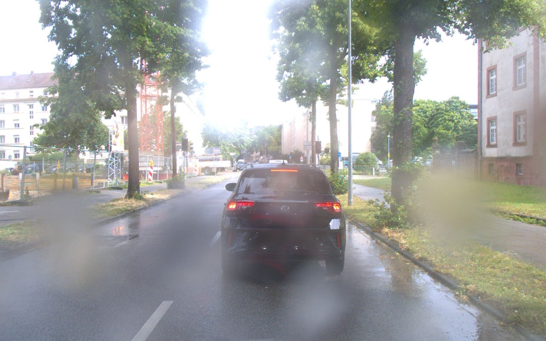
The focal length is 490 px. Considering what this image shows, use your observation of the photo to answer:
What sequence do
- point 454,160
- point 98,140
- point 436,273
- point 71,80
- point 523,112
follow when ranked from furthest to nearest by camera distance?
point 98,140
point 454,160
point 523,112
point 71,80
point 436,273

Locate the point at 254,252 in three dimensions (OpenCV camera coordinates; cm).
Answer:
(-24, 102, 633)

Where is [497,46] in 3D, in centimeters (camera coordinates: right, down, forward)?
(624, -329, 1336)

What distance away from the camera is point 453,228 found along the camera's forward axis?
10552mm

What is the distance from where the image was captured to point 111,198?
2072 centimetres

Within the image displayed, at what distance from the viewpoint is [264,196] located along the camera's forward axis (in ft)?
21.1

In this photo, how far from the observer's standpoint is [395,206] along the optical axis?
11158mm

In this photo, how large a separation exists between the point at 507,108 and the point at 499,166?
3.72 m

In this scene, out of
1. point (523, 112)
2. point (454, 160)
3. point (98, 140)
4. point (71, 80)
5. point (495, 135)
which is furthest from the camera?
point (98, 140)

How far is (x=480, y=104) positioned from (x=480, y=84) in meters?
1.42

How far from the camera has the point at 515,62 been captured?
3001 centimetres

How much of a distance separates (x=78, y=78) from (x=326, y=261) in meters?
16.5

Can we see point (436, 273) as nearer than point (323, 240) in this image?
No

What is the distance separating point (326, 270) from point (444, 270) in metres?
1.81

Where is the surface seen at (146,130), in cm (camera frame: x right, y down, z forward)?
(-1430, -434, 5521)

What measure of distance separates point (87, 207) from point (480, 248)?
12654mm

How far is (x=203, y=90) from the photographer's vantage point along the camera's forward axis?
2521 centimetres

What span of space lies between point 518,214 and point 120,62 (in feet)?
45.1

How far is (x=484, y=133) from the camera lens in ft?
113

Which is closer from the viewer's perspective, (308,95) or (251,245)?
(251,245)

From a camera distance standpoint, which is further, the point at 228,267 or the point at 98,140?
the point at 98,140

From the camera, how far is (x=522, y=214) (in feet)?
41.1

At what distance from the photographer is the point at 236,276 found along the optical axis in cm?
630
